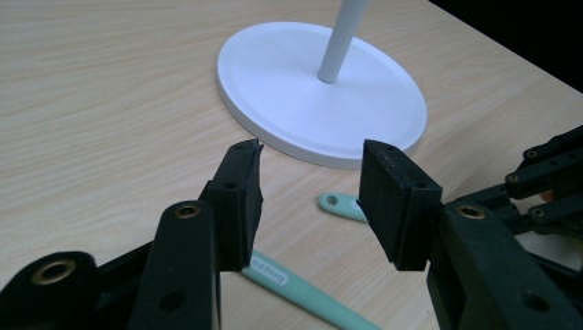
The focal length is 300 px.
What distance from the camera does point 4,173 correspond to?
17.6 centimetres

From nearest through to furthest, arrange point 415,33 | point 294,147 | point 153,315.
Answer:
point 153,315 < point 294,147 < point 415,33

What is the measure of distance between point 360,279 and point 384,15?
1.374ft

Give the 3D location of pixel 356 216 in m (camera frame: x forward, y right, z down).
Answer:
(0.206, 0.045, 0.035)

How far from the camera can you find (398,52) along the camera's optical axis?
38.7 cm

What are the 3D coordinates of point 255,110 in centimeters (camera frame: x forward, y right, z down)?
(24.1, -2.9, -4.4)

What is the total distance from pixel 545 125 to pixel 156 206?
432 mm

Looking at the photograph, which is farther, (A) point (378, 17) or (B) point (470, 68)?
(A) point (378, 17)

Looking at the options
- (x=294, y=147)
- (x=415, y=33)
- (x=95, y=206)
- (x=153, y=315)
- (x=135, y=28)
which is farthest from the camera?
(x=415, y=33)

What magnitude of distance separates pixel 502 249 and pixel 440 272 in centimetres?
1.9

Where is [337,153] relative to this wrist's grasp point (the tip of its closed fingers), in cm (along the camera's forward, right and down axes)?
(11.9, 2.6, -1.1)

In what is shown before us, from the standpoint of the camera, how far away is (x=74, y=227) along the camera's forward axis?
165 mm

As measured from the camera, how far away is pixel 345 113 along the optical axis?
10.49 inches

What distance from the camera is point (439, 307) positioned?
0.234 ft

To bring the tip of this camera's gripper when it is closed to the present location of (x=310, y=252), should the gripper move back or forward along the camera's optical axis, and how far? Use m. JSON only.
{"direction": "forward", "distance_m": 0.075}

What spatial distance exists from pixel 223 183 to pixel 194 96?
7.61 inches

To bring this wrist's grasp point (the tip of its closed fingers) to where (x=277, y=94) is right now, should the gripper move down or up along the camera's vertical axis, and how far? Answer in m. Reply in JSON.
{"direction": "up", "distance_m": 0.064}

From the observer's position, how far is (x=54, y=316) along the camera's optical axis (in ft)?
0.16

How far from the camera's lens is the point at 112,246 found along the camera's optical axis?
0.536 ft

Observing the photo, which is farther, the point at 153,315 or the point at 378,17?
the point at 378,17

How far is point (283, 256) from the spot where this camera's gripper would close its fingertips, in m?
0.09

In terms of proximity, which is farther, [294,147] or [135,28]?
[135,28]

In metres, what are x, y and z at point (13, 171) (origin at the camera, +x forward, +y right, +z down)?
(0.178, -0.167, 0.004)

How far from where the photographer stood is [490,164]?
284mm

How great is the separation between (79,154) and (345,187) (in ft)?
0.61

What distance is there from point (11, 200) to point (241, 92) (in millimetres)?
164

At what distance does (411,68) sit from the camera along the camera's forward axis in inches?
14.59
